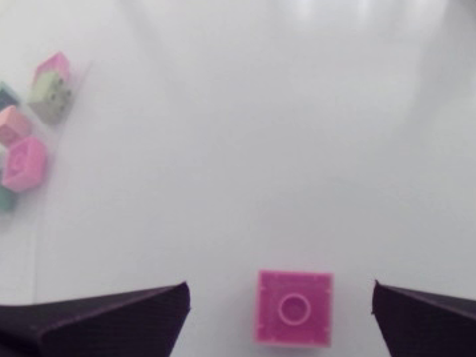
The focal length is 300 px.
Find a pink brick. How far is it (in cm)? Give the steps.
Location: (294, 293)
Edge pixels: (292, 345), (295, 271)
Size in pixels = √((295 - 292)² + (345 - 271)²) = 74 px
Physical size ≈ 3.2 cm
Distance = focal length · physical size / size in pixels = 300 · 3.2 / 74 = 13.0 cm
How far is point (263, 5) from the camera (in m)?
0.21
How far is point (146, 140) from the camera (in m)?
0.18
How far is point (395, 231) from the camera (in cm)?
14.8
